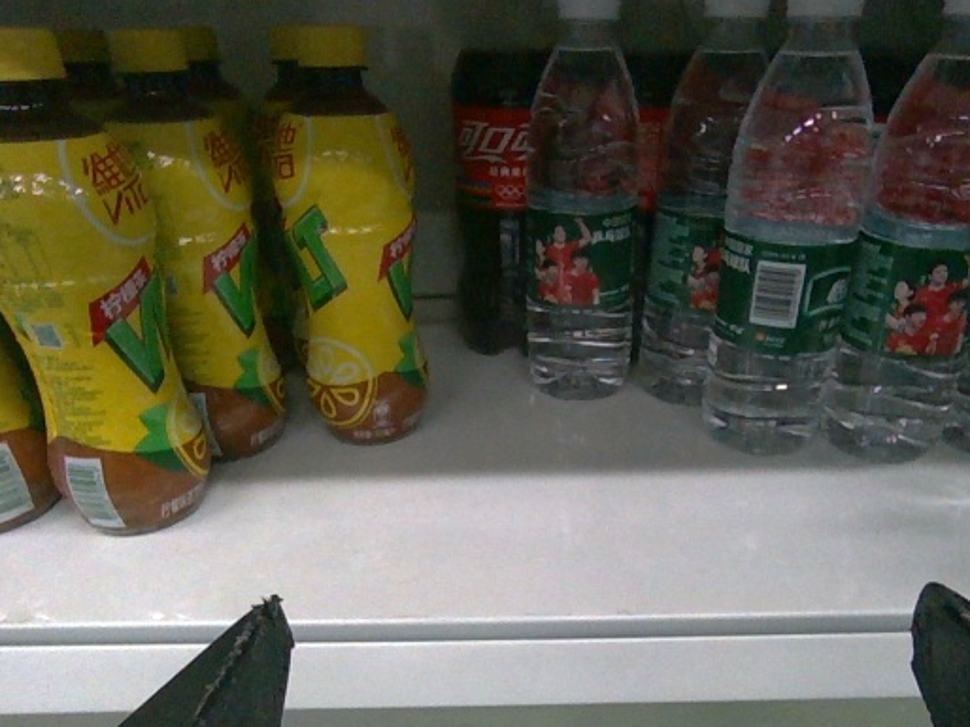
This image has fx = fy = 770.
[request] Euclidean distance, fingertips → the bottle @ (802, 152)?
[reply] 0.31 m
